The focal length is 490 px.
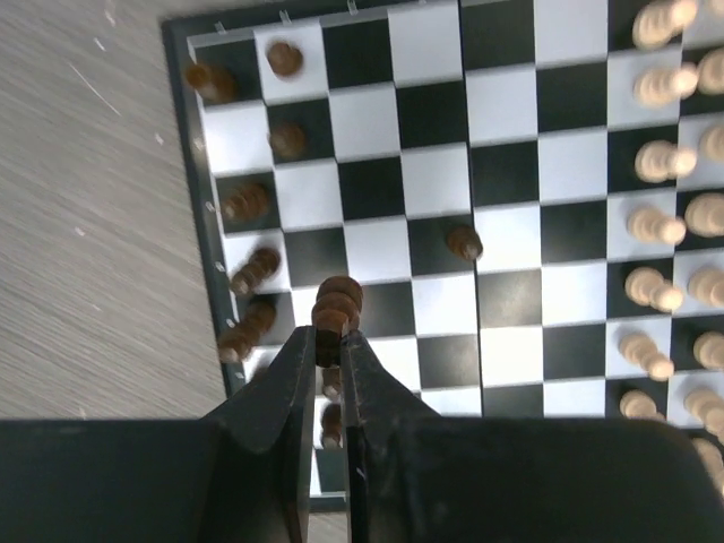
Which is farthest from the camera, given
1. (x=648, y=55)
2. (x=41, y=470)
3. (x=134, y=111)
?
(x=134, y=111)

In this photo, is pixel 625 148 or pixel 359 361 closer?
pixel 359 361

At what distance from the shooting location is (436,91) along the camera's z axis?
0.762ft

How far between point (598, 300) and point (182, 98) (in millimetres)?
231

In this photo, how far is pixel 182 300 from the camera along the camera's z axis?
0.279 metres

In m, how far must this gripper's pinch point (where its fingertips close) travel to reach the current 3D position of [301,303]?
0.112

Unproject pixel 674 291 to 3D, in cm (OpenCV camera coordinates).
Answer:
(13.8, 0.9, 22.3)

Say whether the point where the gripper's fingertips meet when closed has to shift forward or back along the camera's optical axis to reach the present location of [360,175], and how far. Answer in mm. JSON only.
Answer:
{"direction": "forward", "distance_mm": 94}

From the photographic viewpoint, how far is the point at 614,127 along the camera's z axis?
0.233m

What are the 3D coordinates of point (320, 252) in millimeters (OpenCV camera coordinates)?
(-21, -10, 252)

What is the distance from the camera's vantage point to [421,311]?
25.7cm

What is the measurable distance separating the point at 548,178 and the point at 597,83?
0.046 metres

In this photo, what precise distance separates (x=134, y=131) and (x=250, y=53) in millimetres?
80

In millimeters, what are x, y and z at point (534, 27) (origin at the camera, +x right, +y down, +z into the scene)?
(77, -110, 225)

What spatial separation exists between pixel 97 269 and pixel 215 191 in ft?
0.307

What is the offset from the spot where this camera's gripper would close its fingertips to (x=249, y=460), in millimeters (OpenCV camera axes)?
(0, -2, -103)

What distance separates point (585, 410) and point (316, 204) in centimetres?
17.9

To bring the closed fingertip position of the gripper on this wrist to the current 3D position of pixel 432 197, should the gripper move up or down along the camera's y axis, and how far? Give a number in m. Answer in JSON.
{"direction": "up", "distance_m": 0.056}

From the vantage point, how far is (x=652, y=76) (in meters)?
0.220

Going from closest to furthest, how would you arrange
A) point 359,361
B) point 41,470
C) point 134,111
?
point 41,470 → point 359,361 → point 134,111

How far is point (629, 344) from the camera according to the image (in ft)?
0.821

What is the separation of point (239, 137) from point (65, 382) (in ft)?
0.633

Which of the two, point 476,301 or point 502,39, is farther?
point 476,301

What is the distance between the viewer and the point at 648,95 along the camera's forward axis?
0.222 meters

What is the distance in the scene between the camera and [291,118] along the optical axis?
23.8 centimetres

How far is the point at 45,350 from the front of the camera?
0.290 m

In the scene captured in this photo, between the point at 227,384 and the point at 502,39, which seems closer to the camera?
the point at 502,39
